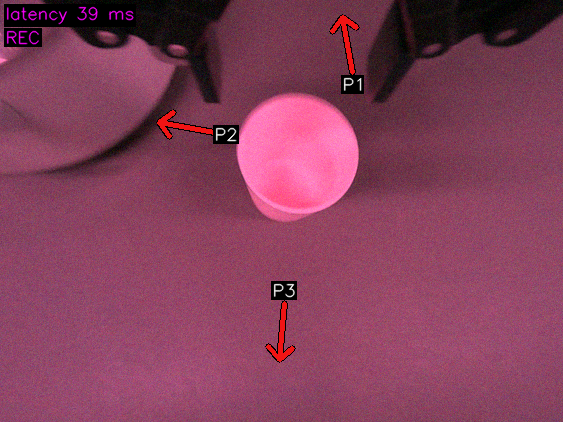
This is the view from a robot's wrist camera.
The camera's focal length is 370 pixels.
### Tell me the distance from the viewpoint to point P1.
349 millimeters

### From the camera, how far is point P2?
319 millimeters

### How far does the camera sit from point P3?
282 millimeters

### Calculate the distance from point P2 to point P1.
201 millimeters

